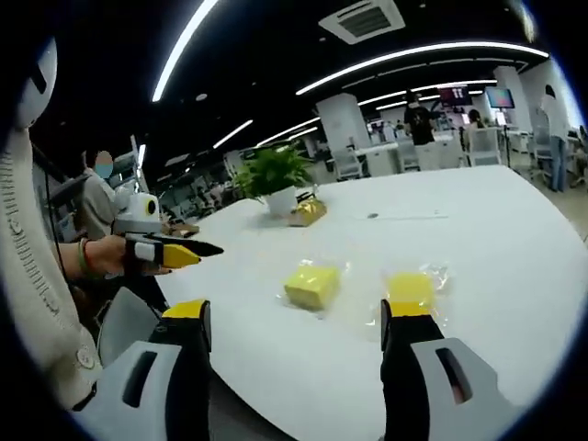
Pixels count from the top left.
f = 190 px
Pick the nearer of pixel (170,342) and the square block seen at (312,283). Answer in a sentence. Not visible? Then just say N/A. Of pixel (170,342) and the square block seen at (312,283), the one in front from the camera's view is pixel (170,342).
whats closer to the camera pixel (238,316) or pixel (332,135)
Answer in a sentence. Comparing pixel (238,316) with pixel (332,135), the nearer to the camera is pixel (238,316).
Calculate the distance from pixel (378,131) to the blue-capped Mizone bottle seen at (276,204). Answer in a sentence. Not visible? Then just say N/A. N/A
